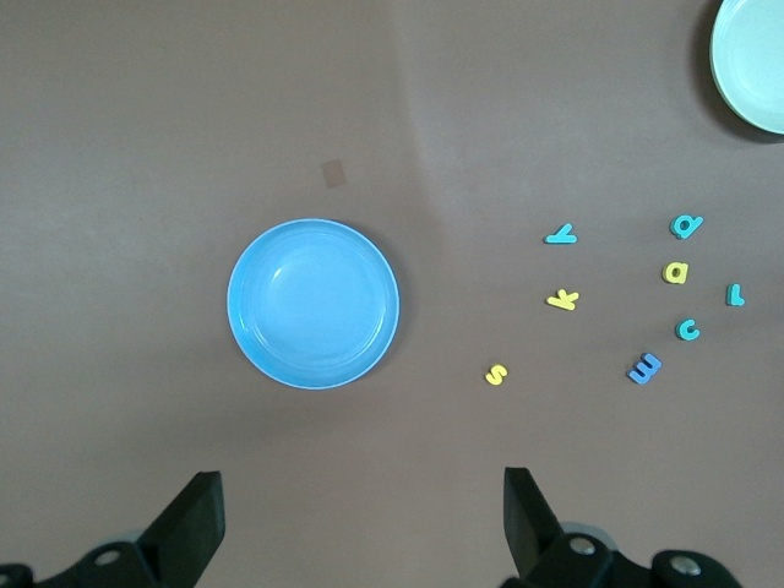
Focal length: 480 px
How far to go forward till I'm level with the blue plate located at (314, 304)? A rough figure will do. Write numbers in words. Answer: Forty centimetres.
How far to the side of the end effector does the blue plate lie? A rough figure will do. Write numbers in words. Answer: Nine centimetres to the left.
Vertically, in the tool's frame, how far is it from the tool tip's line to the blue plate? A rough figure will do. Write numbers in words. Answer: Two centimetres up.
